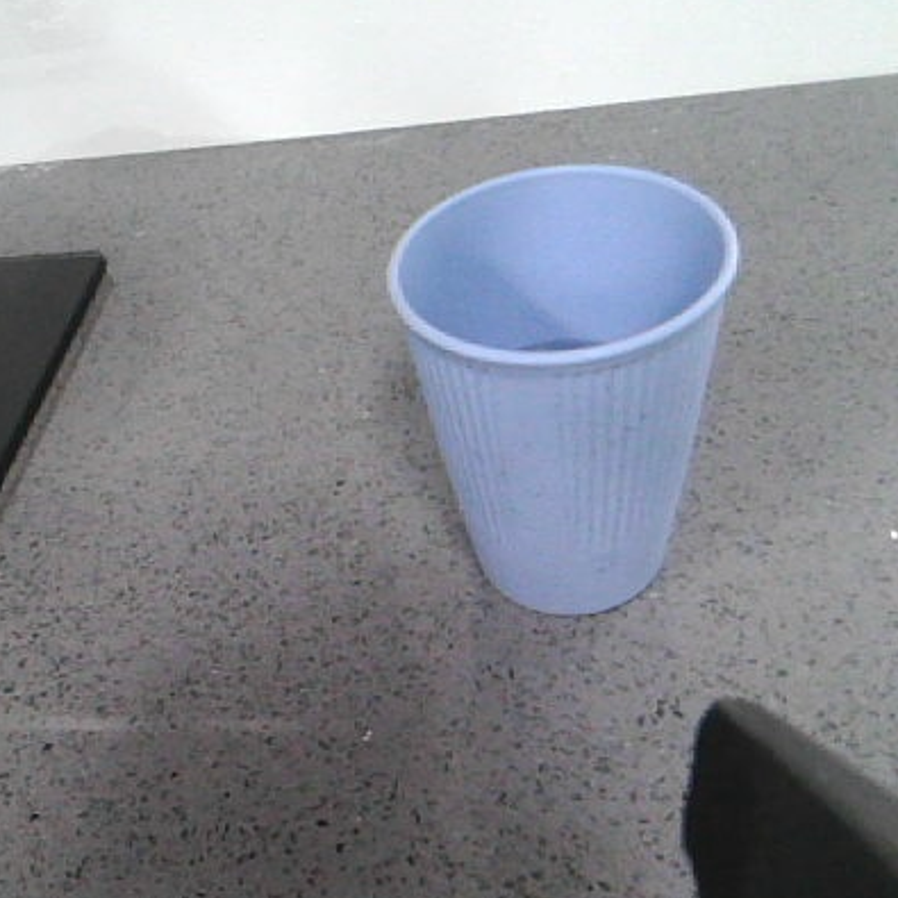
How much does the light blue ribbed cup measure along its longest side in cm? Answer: 11.6 cm
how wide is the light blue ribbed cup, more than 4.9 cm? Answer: yes
